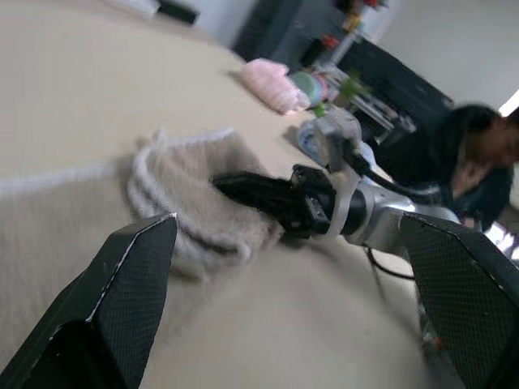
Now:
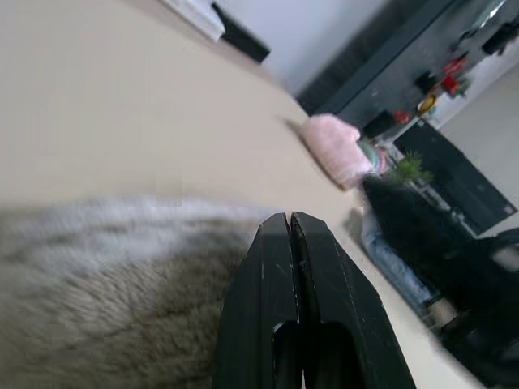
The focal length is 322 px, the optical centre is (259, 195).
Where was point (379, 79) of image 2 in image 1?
[300, 12]
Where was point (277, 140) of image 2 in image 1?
[223, 88]
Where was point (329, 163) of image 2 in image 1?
[266, 96]
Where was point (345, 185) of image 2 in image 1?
[281, 110]
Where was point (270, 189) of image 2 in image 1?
[224, 121]
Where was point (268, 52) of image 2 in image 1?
[197, 13]
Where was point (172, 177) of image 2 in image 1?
[168, 122]
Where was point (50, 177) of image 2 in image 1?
[121, 128]
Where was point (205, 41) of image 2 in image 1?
[145, 22]
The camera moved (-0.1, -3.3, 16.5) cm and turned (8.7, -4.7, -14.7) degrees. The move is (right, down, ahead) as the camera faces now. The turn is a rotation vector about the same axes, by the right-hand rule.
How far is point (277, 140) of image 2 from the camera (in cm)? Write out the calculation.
Same point in image 1: (223, 88)
Lens distortion: small
With the camera's turn undone = (223, 88) rotated by (-8.7, 4.7, 14.7) degrees = (271, 138)
Disparity in x = 271 − 277 = -6 px, too small to triangulate
Depth ≈ 40.4 cm
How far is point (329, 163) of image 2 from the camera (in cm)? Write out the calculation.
Same point in image 1: (266, 96)
Lens distortion: small
With the camera's turn undone = (266, 96) rotated by (-8.7, 4.7, 14.7) degrees = (310, 155)
Disparity in x = 310 − 329 = -19 px
Pixels from centre = 310 − 259 = 51 px
Depth = (focal length × move right − pixels from centre × move ahead) ÷ disparity = (322 × (-0.1) − 51 × 16.5) ÷ (-19) = (-32.2 − 841.5) ÷ (-19) = -873.7 ÷ (-19) = 46.0 cm
